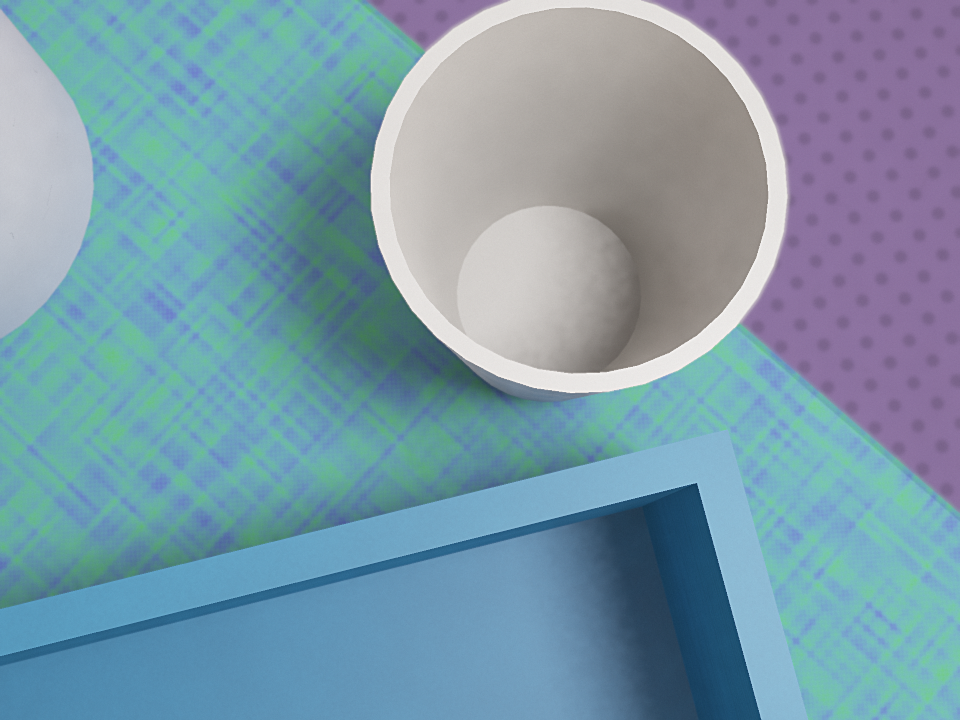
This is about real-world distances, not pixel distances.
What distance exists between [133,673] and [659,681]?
4.36 inches

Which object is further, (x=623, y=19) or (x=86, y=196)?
(x=86, y=196)

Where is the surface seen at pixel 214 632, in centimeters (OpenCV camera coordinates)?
(-5.6, 5.8, 28.8)

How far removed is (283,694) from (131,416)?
2.70 inches

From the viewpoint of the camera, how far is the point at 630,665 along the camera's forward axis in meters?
0.288

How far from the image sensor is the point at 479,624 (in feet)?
0.948

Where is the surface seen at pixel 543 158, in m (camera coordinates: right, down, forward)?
(0.013, -0.041, 0.278)

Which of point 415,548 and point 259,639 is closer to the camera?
point 415,548

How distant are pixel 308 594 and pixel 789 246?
0.854 m

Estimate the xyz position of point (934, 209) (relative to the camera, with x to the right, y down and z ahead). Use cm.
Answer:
(36.3, -12.0, 108.9)

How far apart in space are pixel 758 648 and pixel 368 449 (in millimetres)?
109

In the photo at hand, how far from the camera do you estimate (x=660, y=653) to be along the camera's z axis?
0.288 m

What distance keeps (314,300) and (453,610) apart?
7.5 centimetres

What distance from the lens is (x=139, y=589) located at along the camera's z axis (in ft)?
0.718

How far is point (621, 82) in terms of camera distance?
0.243 metres

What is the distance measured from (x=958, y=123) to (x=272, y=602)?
950mm

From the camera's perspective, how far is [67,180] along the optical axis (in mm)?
288

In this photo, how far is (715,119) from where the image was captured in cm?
23.1

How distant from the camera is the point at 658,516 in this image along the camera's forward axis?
27.3 centimetres

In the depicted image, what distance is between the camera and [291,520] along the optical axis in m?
0.295
